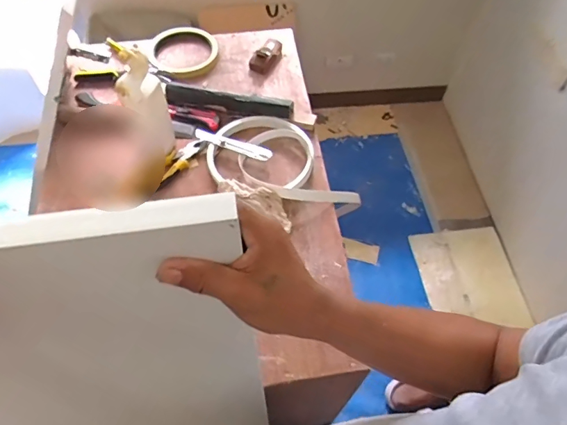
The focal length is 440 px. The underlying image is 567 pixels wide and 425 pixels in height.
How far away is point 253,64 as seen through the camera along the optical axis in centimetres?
113.9

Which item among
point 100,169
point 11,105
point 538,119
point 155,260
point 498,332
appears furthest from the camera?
point 11,105

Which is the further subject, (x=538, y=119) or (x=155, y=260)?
(x=538, y=119)

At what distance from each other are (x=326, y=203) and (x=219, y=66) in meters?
0.518

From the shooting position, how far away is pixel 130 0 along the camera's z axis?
1.715 m

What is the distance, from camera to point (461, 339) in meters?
0.410

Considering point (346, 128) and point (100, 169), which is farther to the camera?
point (346, 128)

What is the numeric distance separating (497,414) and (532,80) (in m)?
1.314

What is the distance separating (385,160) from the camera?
6.403ft

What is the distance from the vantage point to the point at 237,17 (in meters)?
1.710

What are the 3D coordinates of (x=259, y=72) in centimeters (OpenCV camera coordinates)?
(-6.2, -36.3, 113.8)

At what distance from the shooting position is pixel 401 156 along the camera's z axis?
1958 mm

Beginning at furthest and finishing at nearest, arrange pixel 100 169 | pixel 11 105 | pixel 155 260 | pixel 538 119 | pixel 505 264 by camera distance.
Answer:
pixel 11 105 > pixel 505 264 > pixel 538 119 > pixel 100 169 > pixel 155 260

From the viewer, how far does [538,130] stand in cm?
142.7

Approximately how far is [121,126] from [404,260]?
1.160m

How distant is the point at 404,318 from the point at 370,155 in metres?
1.635

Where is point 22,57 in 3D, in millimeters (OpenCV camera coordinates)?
(-1132, -671, 1904)

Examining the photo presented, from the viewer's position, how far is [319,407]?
4.091ft

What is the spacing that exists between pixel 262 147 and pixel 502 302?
3.826 feet

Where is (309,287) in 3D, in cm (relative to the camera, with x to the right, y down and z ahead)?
(2.0, 5.7, 33.1)

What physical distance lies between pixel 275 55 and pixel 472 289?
1105 millimetres

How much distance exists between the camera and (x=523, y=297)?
5.255ft
